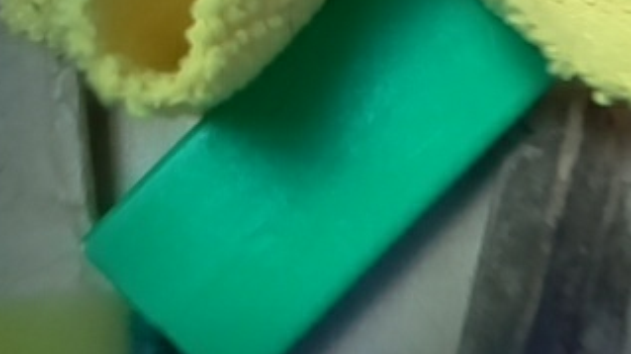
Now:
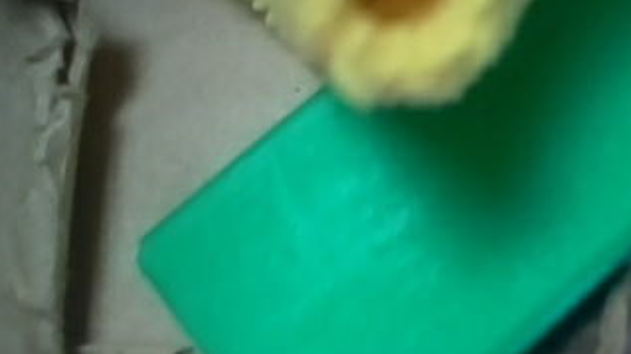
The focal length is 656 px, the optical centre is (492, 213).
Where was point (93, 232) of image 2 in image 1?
[109, 148]
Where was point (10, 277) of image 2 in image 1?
[55, 188]
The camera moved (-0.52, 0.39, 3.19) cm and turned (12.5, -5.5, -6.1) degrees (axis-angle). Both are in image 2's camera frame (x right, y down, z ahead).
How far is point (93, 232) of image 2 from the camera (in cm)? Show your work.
Same point in image 1: (109, 148)
Lens distortion: too large to triangulate
Depth by eye ~ 6.4 cm
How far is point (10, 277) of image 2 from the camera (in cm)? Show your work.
Same point in image 1: (55, 188)
Lens distortion: too large to triangulate
Depth by eye ~ 6.2 cm
